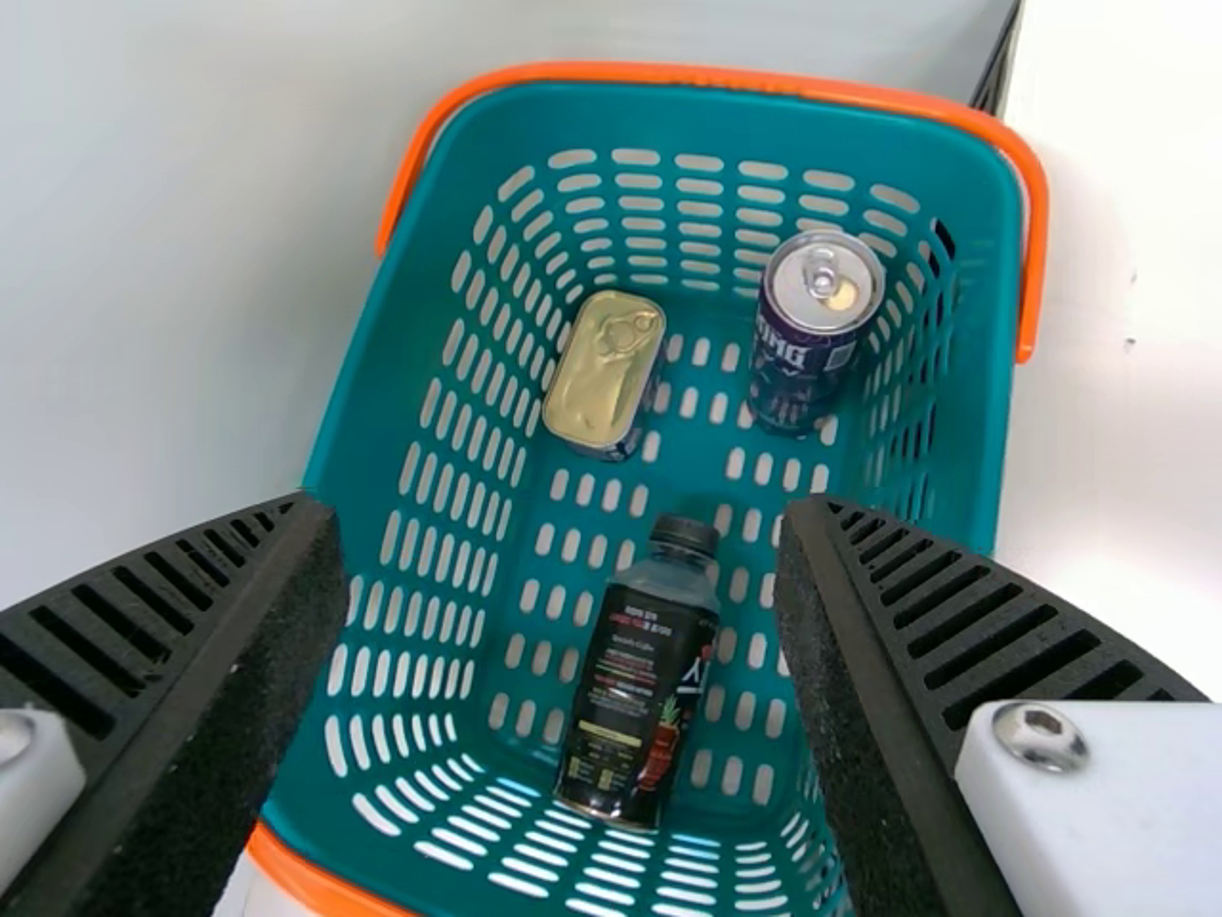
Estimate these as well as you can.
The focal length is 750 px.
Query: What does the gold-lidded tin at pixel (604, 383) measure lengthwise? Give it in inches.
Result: 4.2 in
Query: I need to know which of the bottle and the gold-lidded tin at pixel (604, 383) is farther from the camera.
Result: the gold-lidded tin
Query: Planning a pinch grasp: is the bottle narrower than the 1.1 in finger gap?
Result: no
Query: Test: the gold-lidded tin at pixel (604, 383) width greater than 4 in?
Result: no
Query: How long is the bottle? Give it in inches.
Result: 6.3 in
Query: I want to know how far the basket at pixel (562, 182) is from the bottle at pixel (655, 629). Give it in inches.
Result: 9.9 in
